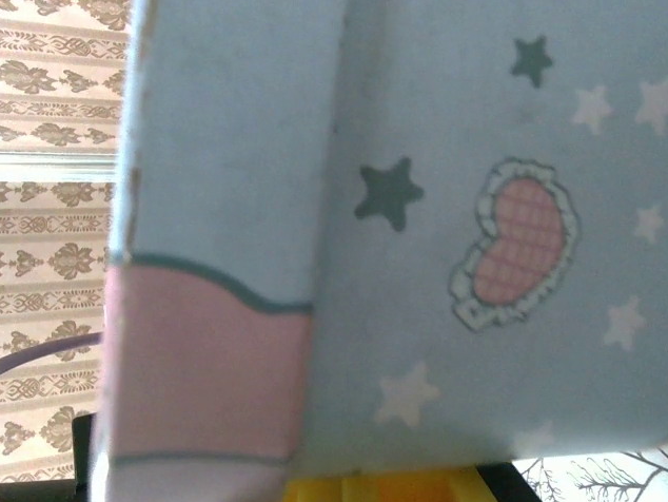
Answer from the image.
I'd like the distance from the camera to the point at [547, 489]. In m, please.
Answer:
about 0.105 metres
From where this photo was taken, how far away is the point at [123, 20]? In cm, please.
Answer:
about 51.1 centimetres
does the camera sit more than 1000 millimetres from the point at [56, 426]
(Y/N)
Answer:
N
